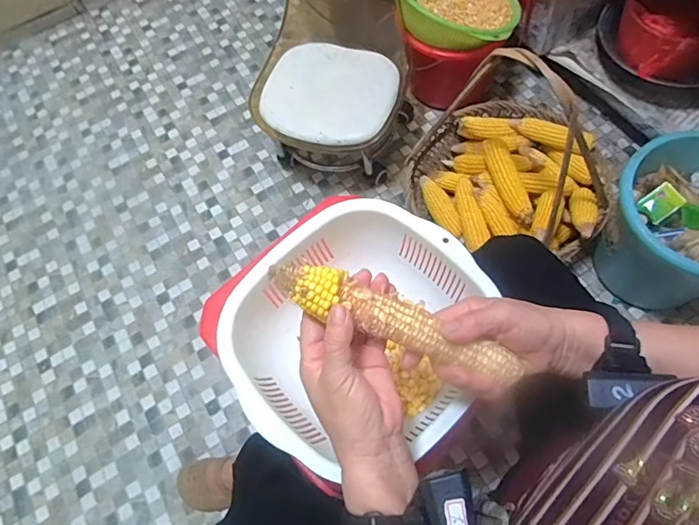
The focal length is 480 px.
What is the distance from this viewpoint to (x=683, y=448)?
0.887ft

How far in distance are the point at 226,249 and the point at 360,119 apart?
17.43 inches

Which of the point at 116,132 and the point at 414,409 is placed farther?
the point at 116,132

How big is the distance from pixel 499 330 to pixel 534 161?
0.77 metres

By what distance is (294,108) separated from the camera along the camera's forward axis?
3.505 feet

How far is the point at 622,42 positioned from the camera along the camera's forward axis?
1.00 meters

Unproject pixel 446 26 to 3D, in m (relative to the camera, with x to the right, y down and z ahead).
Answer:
(0.207, -0.498, 1.015)

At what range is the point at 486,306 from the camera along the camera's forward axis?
40.3cm

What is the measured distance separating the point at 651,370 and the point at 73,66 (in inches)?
64.27

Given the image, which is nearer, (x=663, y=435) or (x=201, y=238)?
(x=663, y=435)

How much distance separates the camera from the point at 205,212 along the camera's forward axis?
4.040 ft

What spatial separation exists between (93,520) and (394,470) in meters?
0.90

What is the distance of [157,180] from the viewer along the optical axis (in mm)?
1273

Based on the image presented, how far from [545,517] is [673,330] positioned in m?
0.20

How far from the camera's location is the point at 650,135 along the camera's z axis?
105.2 centimetres

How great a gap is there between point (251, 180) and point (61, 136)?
1.832ft

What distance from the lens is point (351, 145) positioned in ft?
3.44

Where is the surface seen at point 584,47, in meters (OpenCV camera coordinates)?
(0.559, -0.511, 1.123)

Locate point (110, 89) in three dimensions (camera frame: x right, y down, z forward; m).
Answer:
(-0.673, -0.489, 1.412)

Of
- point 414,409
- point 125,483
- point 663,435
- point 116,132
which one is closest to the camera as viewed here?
point 663,435

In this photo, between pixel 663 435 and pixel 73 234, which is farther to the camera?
pixel 73 234

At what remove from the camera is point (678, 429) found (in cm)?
28.4

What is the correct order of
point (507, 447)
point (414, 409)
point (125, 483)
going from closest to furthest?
1. point (414, 409)
2. point (507, 447)
3. point (125, 483)
